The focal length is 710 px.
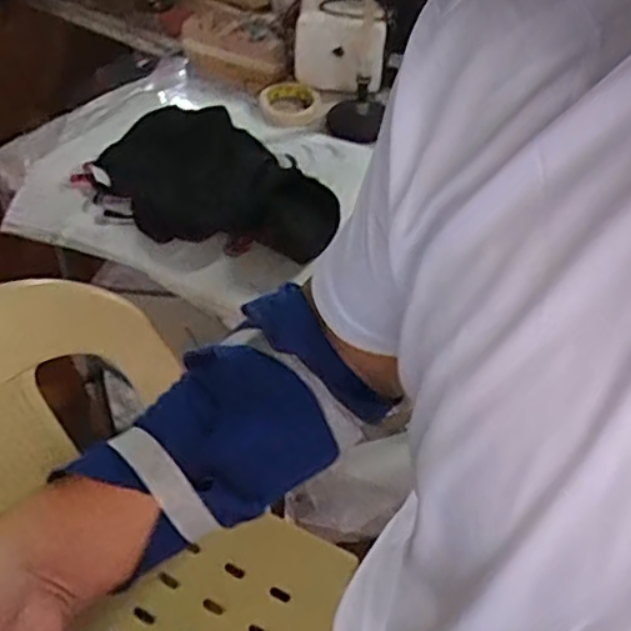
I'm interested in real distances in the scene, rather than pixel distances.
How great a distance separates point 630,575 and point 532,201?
4.51 inches

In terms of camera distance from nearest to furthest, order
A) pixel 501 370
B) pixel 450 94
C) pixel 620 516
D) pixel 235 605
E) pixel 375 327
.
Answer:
pixel 620 516, pixel 501 370, pixel 450 94, pixel 375 327, pixel 235 605

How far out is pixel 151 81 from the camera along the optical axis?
1.243 meters

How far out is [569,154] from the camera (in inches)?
8.42

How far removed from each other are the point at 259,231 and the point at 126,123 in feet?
1.147

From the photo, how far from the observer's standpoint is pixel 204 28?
1.280m

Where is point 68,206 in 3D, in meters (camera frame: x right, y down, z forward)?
(-0.347, -0.152, 0.994)

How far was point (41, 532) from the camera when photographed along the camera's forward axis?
35.8 centimetres

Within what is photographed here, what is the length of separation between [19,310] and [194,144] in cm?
36.9

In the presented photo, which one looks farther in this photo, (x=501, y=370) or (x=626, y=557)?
(x=501, y=370)

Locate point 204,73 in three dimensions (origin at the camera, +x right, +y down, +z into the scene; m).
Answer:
(-0.195, -0.424, 1.247)

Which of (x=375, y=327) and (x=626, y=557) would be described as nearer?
(x=626, y=557)

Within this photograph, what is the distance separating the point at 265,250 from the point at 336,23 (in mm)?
468

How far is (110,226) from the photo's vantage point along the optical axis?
3.076 ft

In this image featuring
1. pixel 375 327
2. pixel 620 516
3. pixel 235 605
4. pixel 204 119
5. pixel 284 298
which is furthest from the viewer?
pixel 204 119

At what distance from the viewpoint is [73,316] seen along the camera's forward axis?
814mm

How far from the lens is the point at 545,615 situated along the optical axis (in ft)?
0.793

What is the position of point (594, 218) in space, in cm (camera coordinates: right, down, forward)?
(8.0, -2.8, 20.5)

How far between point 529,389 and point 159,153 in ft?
2.904

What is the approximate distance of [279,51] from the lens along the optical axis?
4.114 feet

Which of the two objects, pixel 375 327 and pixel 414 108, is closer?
pixel 414 108

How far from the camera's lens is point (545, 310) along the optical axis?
0.708ft
